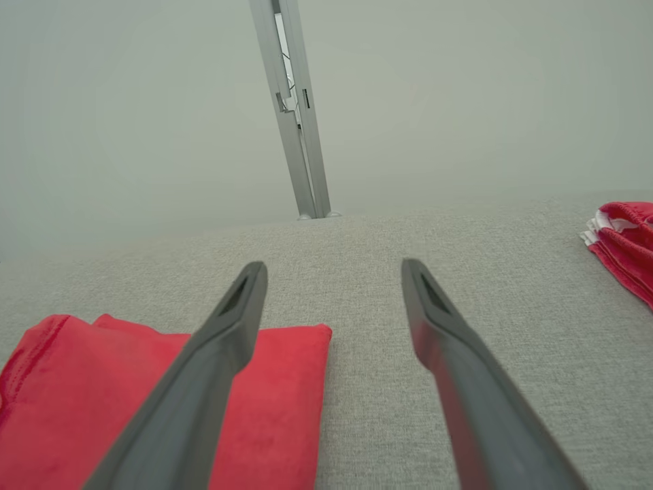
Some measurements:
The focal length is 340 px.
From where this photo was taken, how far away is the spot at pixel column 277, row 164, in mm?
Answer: Approximately 715mm
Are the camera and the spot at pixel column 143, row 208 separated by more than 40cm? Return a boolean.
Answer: True
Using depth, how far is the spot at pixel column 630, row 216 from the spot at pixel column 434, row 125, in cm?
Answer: Approximately 42.8cm
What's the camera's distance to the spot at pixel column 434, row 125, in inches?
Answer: Approximately 25.4in
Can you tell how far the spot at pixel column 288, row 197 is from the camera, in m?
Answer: Approximately 0.752m
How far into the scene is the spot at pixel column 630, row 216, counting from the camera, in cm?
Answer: Approximately 27.1cm
